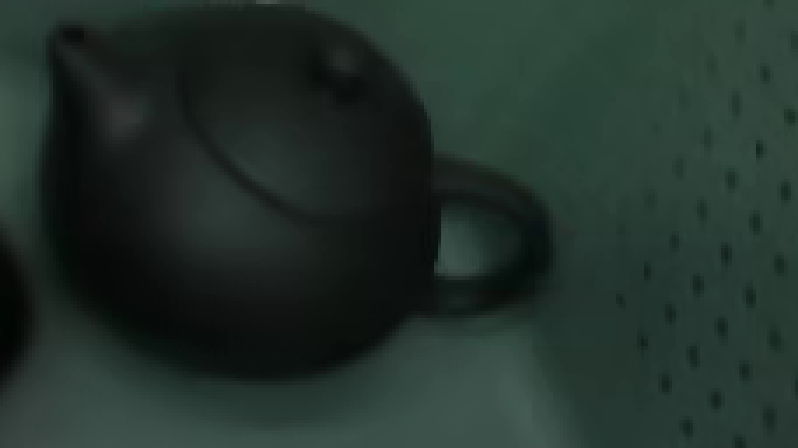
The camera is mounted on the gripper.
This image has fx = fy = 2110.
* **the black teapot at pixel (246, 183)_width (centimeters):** 7.8
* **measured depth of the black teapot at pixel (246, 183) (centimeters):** 39.7
